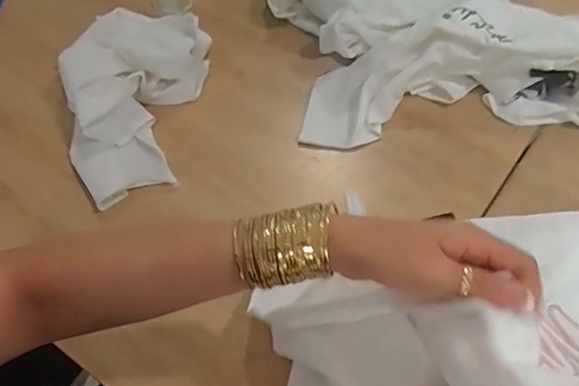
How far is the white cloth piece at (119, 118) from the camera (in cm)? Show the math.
Endpoints: (114, 9), (114, 205)
True size ≈ 26.0 cm
Apparent size = 205 - 9 = 196 px
Focal length ≈ 480 px
Depth = focal length · true size / apparent size = 480 · 26.0 / 196 = 63.7 cm
